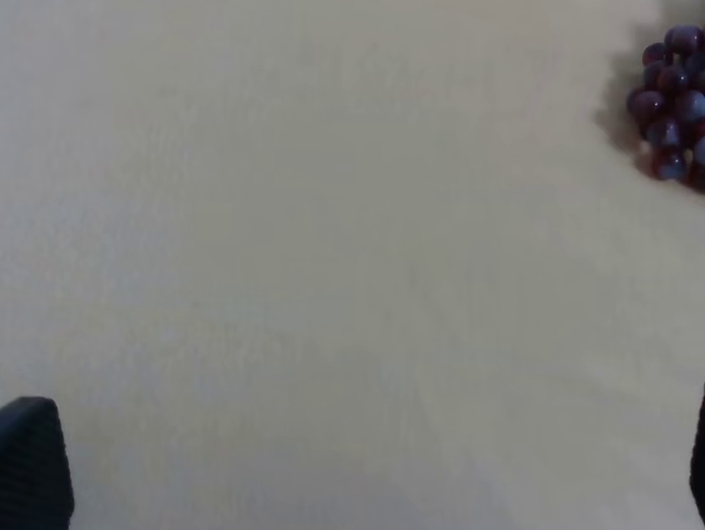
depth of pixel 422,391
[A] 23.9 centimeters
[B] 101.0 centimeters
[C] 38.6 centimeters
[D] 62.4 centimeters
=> C
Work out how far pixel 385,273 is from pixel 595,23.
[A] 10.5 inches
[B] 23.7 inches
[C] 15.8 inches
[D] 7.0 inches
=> A
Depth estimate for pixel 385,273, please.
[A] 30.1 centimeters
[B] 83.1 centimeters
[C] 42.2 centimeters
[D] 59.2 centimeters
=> C
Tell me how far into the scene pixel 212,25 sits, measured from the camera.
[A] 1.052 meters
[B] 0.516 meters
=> B
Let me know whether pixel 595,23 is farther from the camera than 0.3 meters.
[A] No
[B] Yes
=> B
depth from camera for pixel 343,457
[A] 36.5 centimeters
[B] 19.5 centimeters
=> A
